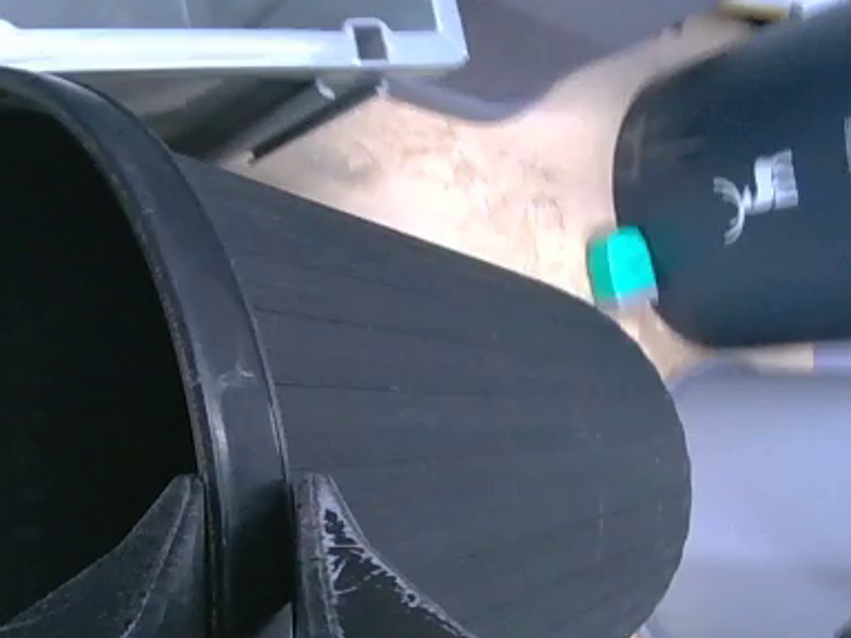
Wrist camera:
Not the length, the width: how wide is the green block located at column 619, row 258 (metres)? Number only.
0.043
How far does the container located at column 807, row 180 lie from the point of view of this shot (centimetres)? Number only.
48.8
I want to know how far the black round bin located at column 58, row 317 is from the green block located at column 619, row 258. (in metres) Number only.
0.425
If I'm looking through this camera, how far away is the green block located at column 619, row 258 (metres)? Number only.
0.572
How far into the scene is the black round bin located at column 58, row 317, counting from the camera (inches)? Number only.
10.2
